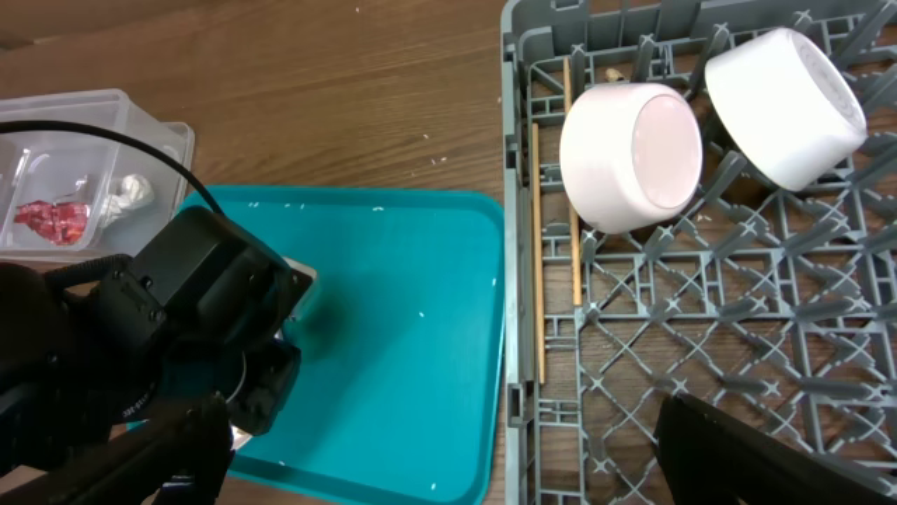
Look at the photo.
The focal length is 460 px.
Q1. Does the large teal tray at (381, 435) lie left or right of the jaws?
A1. left

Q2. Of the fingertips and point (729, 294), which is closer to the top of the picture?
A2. point (729, 294)

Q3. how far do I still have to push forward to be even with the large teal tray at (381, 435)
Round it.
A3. 10 in

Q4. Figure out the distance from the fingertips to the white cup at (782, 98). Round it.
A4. 13 in

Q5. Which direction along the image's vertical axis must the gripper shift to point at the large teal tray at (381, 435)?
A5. down

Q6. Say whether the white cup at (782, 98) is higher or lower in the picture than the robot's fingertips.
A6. higher

